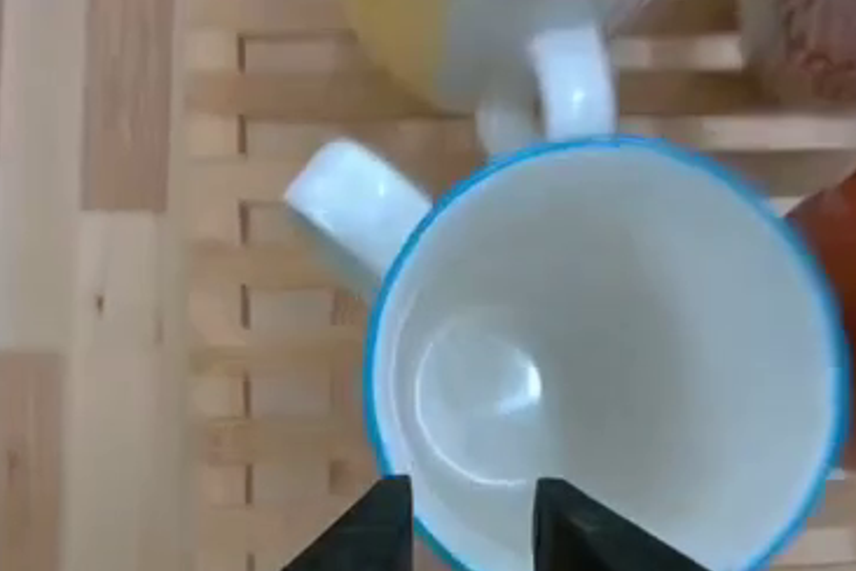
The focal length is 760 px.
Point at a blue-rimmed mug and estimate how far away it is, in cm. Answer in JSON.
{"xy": [620, 279], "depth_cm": 16.2}
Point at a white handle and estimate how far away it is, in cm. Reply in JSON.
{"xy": [361, 209], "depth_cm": 14.7}
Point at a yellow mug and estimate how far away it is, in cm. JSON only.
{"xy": [485, 26], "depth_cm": 15.2}
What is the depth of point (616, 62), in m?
0.244
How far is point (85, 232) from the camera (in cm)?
39.0
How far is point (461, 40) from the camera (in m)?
0.160
